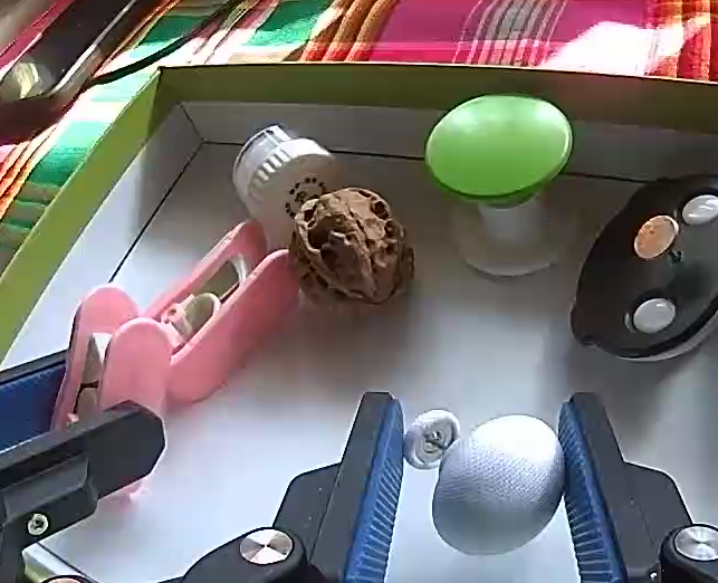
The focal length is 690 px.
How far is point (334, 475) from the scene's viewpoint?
10.0 cm

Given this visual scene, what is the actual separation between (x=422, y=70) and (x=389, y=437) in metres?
0.10

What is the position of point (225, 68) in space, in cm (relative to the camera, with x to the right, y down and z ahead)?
(-4.2, -6.6, 19.7)

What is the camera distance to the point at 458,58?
22.0cm

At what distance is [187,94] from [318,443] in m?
0.12

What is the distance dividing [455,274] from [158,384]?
7.7 centimetres

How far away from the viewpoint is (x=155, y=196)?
21.9cm

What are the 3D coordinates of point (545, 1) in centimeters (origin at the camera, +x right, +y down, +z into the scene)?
(6.6, -10.5, 22.7)

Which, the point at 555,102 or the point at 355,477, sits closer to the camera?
the point at 355,477

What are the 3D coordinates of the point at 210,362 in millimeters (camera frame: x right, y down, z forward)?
(-37, 17, 166)

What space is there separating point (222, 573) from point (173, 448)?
94mm

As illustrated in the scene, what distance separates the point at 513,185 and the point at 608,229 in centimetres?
2.8

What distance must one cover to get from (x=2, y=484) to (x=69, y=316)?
0.08 meters

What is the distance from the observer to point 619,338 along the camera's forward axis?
0.13m

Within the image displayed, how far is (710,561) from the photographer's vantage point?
70mm

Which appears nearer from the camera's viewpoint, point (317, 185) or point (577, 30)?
point (317, 185)

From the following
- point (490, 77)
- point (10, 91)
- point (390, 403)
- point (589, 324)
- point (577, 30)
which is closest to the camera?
point (390, 403)

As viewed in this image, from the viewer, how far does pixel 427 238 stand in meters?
0.18

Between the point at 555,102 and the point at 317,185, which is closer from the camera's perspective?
the point at 555,102

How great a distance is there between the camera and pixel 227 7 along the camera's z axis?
301 millimetres

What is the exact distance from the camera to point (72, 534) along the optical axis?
0.16 metres

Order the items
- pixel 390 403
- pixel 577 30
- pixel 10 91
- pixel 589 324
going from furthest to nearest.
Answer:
pixel 10 91 → pixel 577 30 → pixel 589 324 → pixel 390 403

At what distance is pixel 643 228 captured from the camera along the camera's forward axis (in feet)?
0.42
